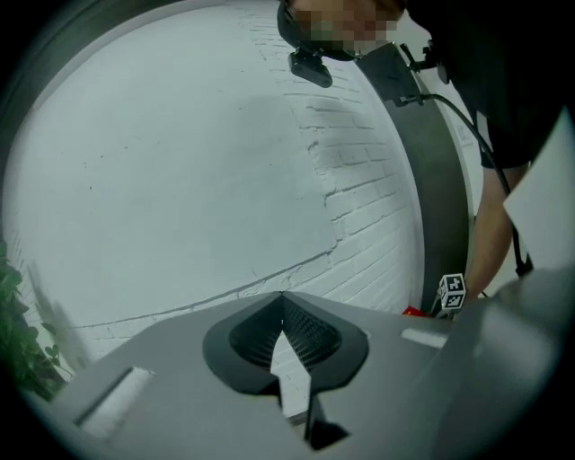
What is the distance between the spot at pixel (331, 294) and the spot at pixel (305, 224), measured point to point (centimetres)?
Close to 20.5 cm.
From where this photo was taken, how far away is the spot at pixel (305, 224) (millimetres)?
Roughly 301 mm.
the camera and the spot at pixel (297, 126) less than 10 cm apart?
no
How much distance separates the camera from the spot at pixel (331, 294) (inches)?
Somewhere near 13.1 in.
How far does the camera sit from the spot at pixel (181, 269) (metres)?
The spot at pixel (181, 269) sits about 0.239 m away.
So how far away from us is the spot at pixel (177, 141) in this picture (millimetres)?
I'd estimate 218 mm.
